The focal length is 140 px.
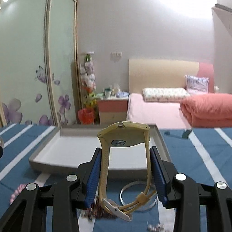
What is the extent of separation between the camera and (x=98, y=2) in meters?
1.826

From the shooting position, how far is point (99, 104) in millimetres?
2091

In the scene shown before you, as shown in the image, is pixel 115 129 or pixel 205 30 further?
pixel 205 30

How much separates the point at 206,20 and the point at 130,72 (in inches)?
67.94

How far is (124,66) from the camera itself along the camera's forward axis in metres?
2.172

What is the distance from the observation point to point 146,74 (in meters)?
2.098

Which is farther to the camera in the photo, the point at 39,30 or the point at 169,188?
the point at 39,30

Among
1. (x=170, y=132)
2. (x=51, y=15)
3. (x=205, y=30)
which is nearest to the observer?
(x=170, y=132)

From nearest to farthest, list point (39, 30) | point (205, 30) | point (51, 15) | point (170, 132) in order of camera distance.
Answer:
point (170, 132)
point (39, 30)
point (51, 15)
point (205, 30)

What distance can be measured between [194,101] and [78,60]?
6.183 feet

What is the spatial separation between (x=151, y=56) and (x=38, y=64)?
1642 mm

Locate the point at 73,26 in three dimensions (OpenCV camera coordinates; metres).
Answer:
(-0.740, -1.496, 1.938)

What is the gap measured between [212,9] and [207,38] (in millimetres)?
690

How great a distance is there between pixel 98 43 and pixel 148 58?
851mm

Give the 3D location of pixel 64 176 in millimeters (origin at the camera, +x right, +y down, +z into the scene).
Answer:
(-116, 132, 275)

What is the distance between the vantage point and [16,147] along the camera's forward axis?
0.386 meters

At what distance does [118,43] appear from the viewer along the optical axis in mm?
2052

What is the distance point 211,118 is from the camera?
39.19 inches

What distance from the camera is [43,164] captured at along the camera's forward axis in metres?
0.269

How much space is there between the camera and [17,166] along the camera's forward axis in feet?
0.975

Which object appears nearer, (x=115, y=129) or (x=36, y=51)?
(x=115, y=129)

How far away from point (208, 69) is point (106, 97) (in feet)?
5.779

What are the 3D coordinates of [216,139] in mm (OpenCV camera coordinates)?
(322, 78, 363)
